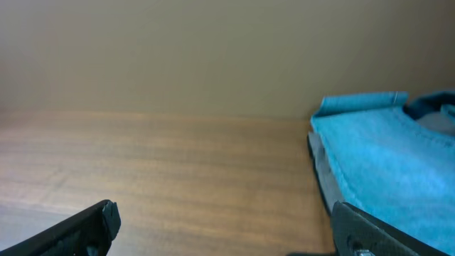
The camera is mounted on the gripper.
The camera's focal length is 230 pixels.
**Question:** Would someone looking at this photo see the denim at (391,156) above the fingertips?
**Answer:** Yes

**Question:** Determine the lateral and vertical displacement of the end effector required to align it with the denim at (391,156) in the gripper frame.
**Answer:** 27.6 cm right and 13.3 cm down

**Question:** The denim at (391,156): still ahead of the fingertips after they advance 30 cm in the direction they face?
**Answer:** No

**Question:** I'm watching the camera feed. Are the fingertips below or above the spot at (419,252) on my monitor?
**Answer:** Above

